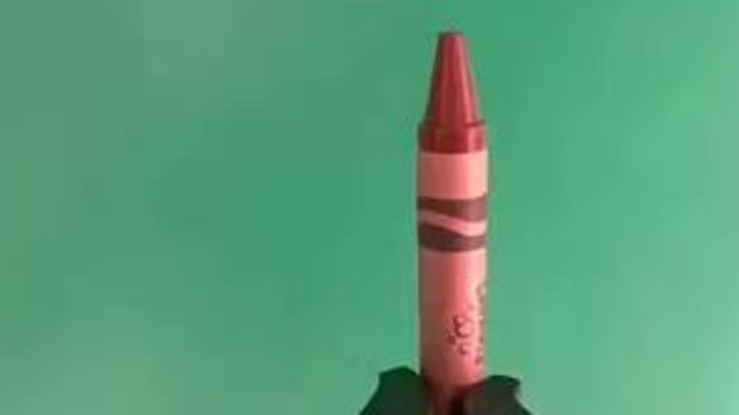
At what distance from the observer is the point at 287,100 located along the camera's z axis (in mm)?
184

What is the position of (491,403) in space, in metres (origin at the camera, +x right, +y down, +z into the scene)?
(0.014, 0.023, 0.092)

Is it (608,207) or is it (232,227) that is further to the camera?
(608,207)

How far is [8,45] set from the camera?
17.0cm

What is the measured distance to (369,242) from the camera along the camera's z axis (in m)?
0.190

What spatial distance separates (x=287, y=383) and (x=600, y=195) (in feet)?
0.296

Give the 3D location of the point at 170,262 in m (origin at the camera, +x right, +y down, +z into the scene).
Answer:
(-0.044, 0.012, 0.179)

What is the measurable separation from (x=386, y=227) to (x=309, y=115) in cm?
3.1

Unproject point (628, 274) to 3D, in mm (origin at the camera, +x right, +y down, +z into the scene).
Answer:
(66, 17, 206)

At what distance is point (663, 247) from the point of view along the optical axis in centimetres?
20.8

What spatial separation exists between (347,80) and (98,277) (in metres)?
0.070

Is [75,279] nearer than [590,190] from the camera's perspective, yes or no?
Yes

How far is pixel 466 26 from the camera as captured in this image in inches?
7.60

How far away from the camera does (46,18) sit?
6.74 inches

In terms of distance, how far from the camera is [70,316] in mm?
174

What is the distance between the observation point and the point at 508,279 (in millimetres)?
199

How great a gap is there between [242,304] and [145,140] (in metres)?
0.042

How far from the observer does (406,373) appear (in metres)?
0.104

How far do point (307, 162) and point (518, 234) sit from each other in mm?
55

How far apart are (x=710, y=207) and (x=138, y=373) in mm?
149
